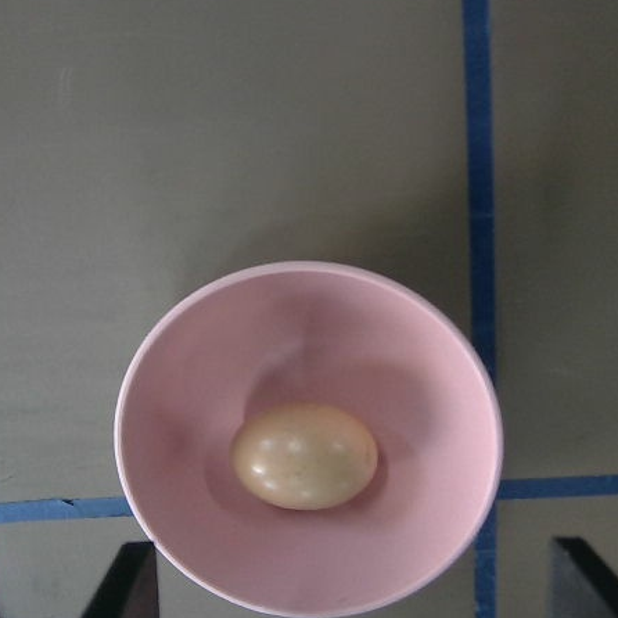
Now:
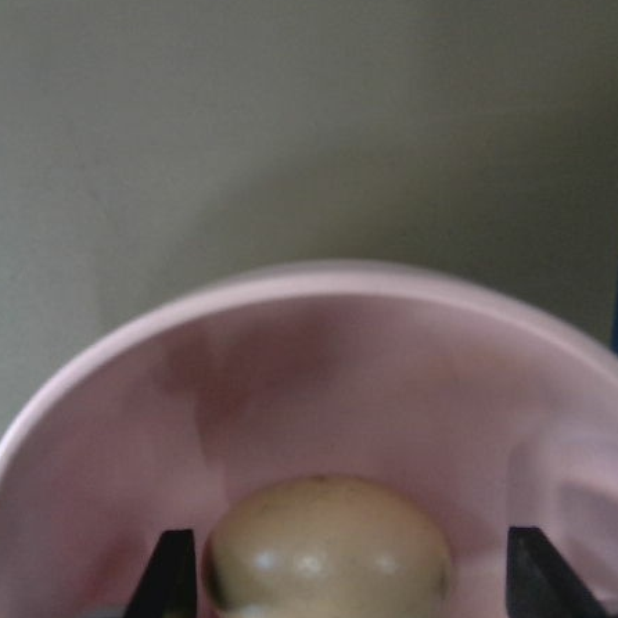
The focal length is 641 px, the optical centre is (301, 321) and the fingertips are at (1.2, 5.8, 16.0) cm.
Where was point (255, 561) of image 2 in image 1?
[261, 444]
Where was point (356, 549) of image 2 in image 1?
[320, 437]
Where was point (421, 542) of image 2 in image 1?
[360, 437]
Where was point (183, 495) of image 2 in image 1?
[219, 416]
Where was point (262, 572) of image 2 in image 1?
[265, 450]
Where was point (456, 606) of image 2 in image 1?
[387, 490]
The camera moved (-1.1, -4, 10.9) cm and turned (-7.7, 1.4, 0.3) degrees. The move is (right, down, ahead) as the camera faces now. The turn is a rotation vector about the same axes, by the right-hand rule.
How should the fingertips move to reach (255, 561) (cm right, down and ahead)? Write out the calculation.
In image 1: (261, 444)
Lens distortion: small
Corrected for the turn = (261, 444) rotated by (7.7, -1.4, -0.3) degrees = (246, 357)
Parallax in y = 357 − 561 = -204 px
Pixels from centre = 357 − 321 = 36 px
Depth = (focal length × move down − pixels from centre × move ahead) / parallax = (641 × (-4) − 36 × 10.9) / (-204) = (-2564 − 392.4) / (-204) = -2956.4 / (-204) = 14.5 cm
Right of the camera = (x − centre x) × depth / focal length = (255 − 301) × 14.5 / 641 = -1.0 cm
Down from the camera = (y − centre y) × depth / focal length = (561 − 321) × 14.5 / 641 = 5.4 cm
Offset = (right, down, depth) − fingertips = (-1.0, 5.4, 14.5) − (1.2, 5.8, 16.0) = (-2.2, -0.4, -1.5) cm
Between the fingers? maybe
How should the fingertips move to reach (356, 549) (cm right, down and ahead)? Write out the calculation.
In image 1: (320, 437)
Lens distortion: small
Corrected for the turn = (320, 437) rotated by (7.7, -1.4, -0.3) degrees = (305, 350)
Parallax in y = 350 − 549 = -199 px
Pixels from centre = 350 − 321 = 29 px
Depth = (focal length × move down − pixels from centre × move ahead) / parallax = (641 × (-4) − 29 × 10.9) / (-199) = (-2564 − 316.1) / (-199) = -2880.1 / (-199) = 14.5 cm
Right of the camera = (x − centre x) × depth / focal length = (356 − 301) × 14.5 / 641 = 1.2 cm
Down from the camera = (y − centre y) × depth / focal length = (549 − 321) × 14.5 / 641 = 5.2 cm
Offset = (right, down, depth) − fingertips = (1.2, 5.2, 14.5) − (1.2, 5.8, 16.0) = (0.0, -0.6, -1.5) cm
Between the fingers? yes
